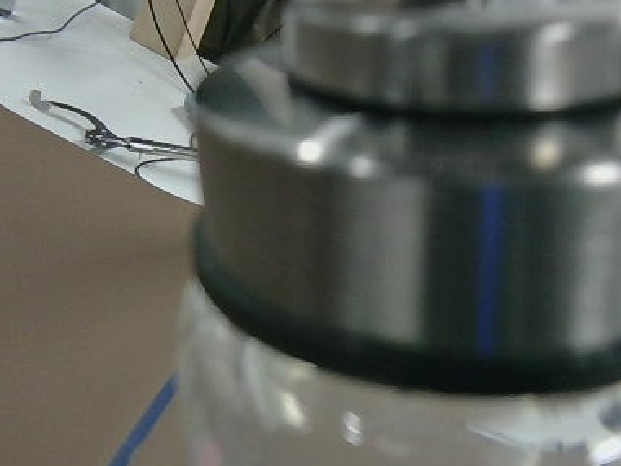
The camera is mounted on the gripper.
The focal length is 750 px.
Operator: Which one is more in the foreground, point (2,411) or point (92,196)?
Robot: Point (2,411)
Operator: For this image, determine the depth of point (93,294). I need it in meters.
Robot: Around 0.597m
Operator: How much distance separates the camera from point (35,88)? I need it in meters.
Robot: Around 1.051m
